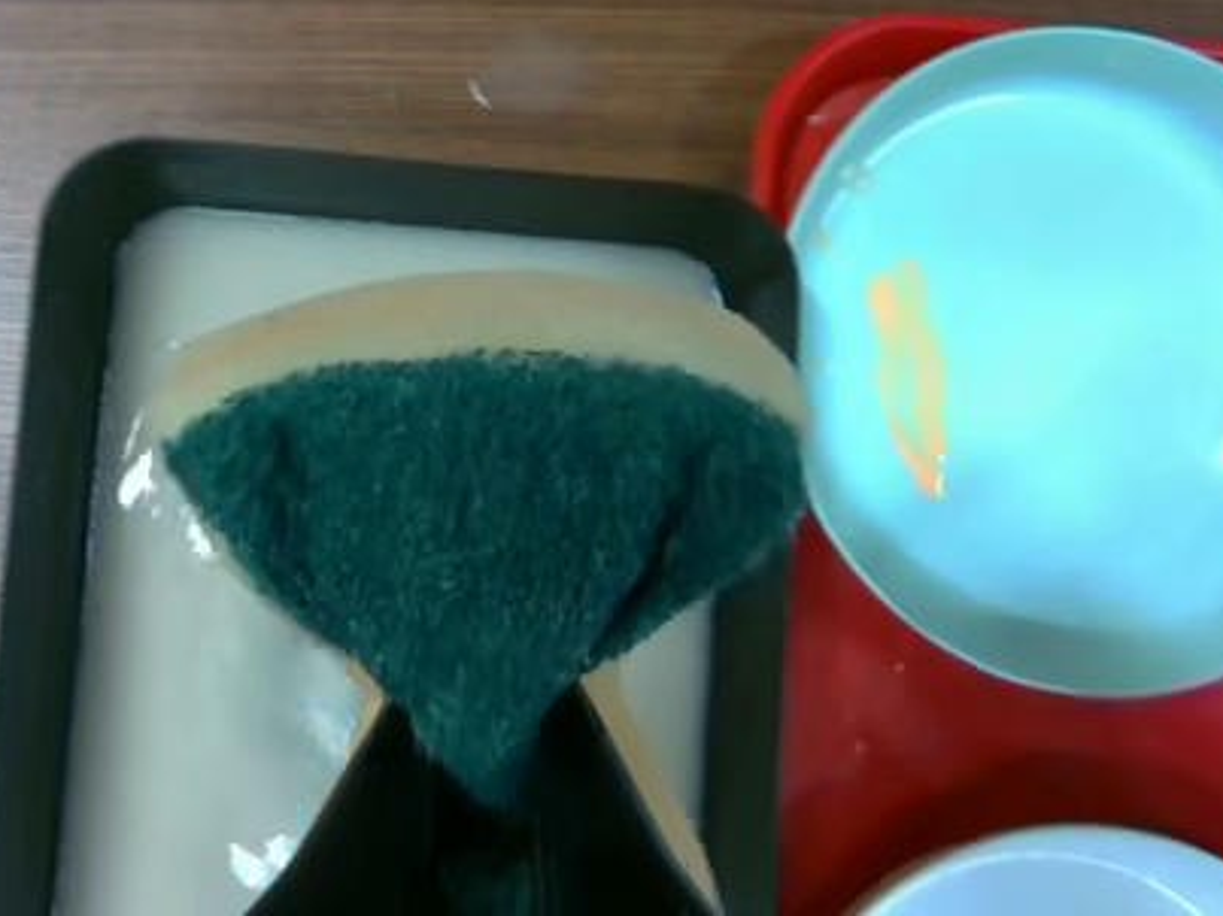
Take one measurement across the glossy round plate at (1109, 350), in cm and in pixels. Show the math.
Actual size ≈ 18.9 cm
Edge pixels: (1085, 30), (1129, 693)
Size in the image = √((1129 − 1085)² + (693 − 30)²) = 664 px
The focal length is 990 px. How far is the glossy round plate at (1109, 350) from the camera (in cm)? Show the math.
Distance = focal length × actual size ÷ size in the image = 990 × 18.9 ÷ 664 = 28.2 cm
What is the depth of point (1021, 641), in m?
0.27
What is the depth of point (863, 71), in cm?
29.0
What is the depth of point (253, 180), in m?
0.26
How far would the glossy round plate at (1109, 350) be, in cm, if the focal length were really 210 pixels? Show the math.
Distance = focal length × actual size ÷ size in the image = 210 × 18.9 ÷ 664 = 6.0 cm
